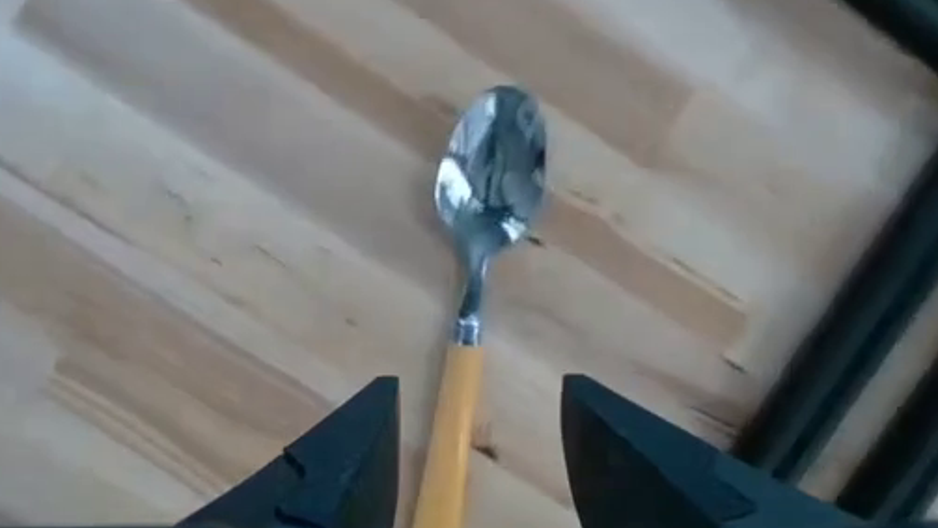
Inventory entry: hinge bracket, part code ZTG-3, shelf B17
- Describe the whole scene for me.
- A shiny metal spoon with a yellowish-orange handle lies on a light wooden surface with a striped, multi-toned grain. Two dark gripper fingers reach in from the bottom edge on either side of the handle. Dark, bar-like shapes run along the right side of the view.
- Robot, how far forward along the gripper's pointing direction is the spoon @ (467, 398) from your fingertips?
- 12.0 cm
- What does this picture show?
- It shows a spoon with a yellowish-orange handle on a wooden surface, with a dark gripper's fingers around the handle.
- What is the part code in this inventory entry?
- ZTG-3
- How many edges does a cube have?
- Twelve edges.
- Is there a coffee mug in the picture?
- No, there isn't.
